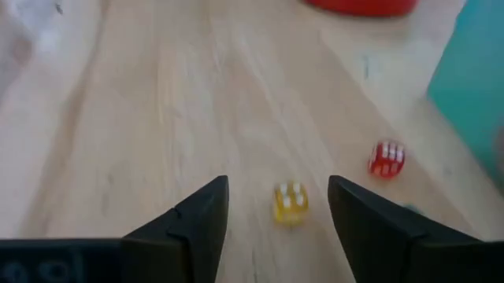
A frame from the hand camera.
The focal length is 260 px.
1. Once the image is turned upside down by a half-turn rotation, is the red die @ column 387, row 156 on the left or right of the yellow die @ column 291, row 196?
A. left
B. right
A
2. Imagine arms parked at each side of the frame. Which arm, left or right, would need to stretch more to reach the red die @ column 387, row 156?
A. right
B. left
B
